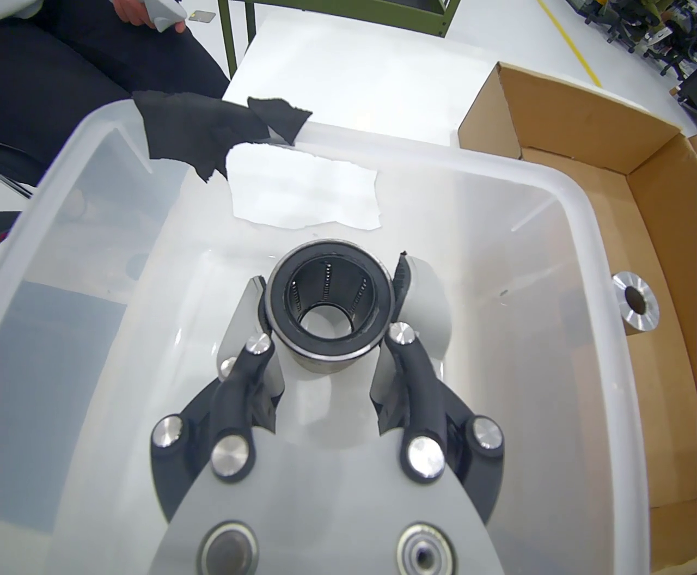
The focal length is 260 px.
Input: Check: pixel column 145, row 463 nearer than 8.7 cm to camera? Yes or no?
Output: no
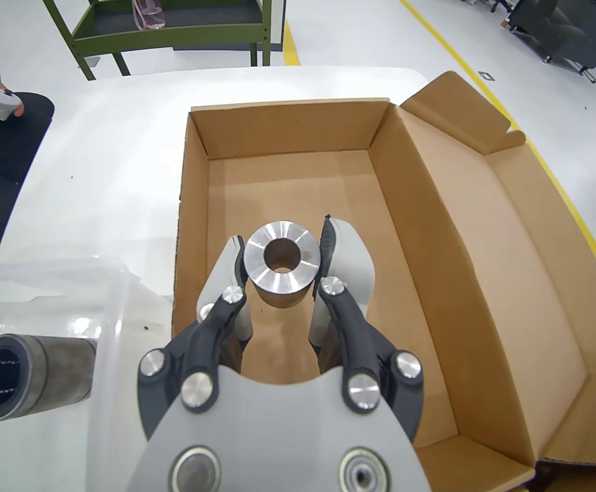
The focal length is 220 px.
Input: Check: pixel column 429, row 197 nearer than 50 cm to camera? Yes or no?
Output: yes
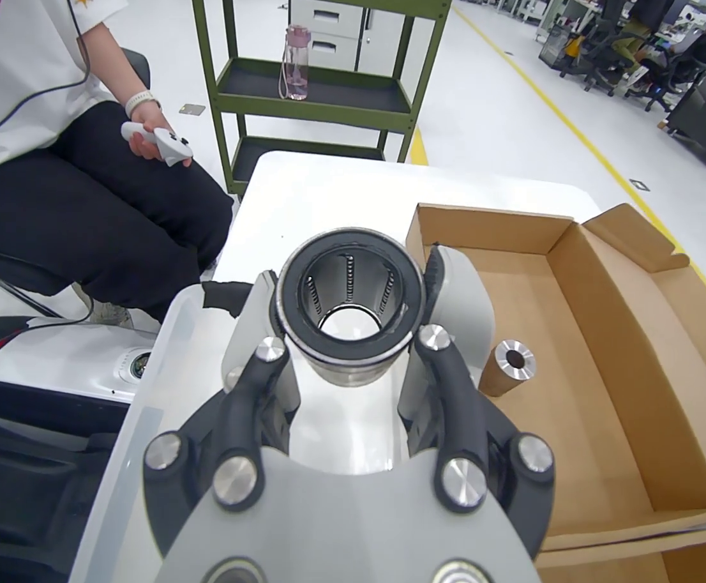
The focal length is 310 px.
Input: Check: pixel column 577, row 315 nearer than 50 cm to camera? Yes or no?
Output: yes
